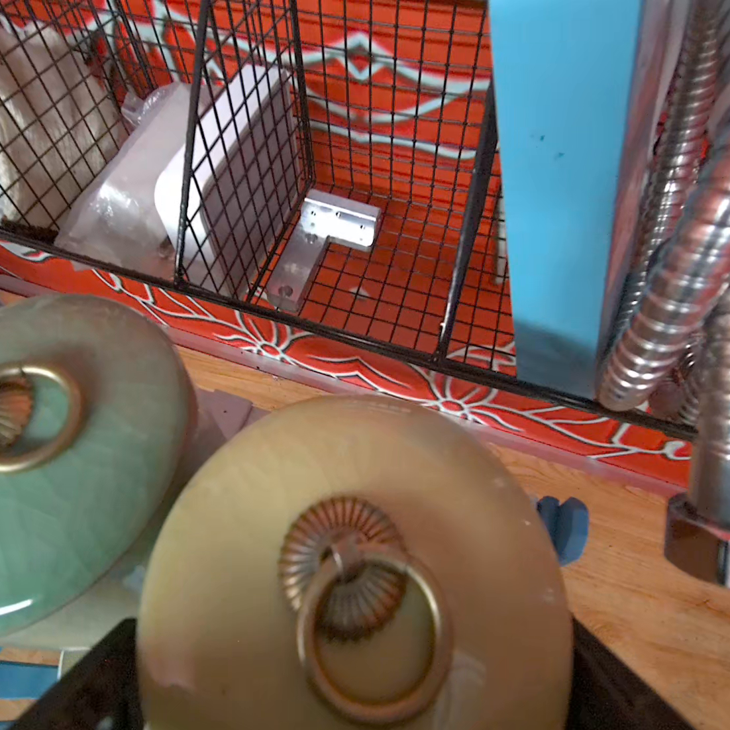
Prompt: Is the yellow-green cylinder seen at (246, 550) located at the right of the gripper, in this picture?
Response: nope

